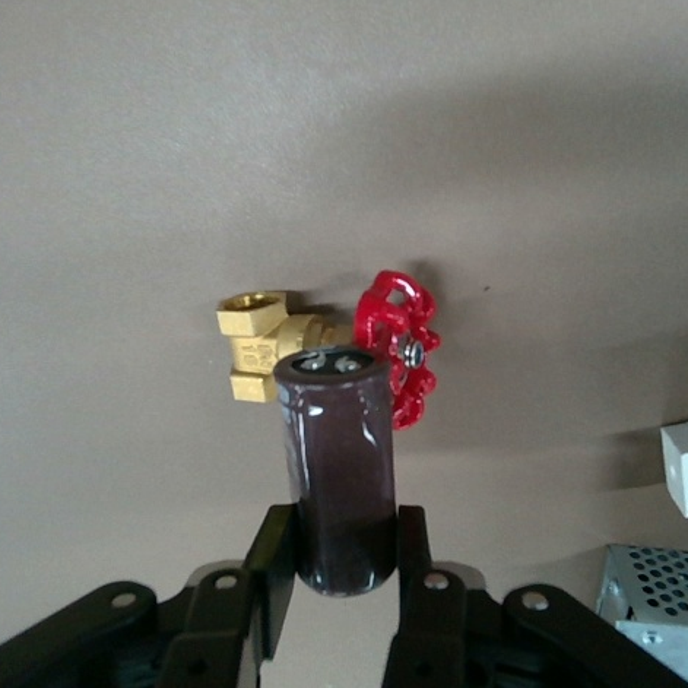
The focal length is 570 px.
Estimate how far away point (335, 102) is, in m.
0.18
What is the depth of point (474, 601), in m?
0.12
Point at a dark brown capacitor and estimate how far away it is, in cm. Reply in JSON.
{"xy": [335, 469], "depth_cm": 14.2}
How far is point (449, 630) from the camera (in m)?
0.10
